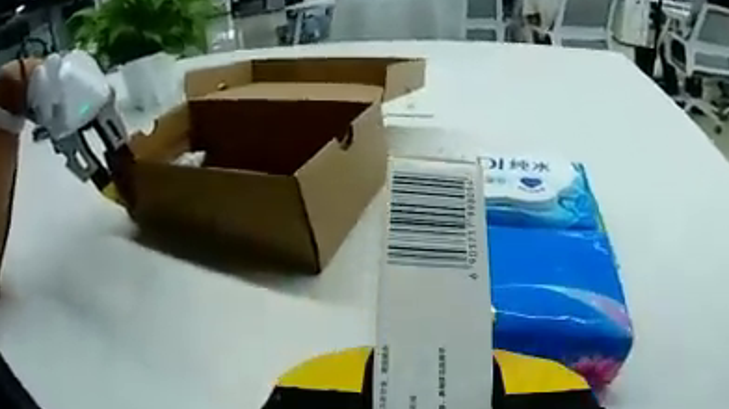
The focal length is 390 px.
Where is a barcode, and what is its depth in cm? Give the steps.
Position in the image: (432, 218)
Opposite edges: (389, 219), (471, 219)
Apparent size = 471 − 389 = 82 px
True size ≈ 2.1 cm
Distance = focal length × true size ÷ apparent size = 390 × 2.1 ÷ 82 = 10.0 cm
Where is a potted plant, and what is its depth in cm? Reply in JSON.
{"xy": [145, 21], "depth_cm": 68.7}
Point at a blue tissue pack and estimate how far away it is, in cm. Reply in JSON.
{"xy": [545, 263], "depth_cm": 22.2}
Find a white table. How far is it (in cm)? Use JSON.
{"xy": [203, 337], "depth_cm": 24.7}
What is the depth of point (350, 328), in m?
0.26
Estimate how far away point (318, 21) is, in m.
3.80
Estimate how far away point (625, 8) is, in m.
3.35
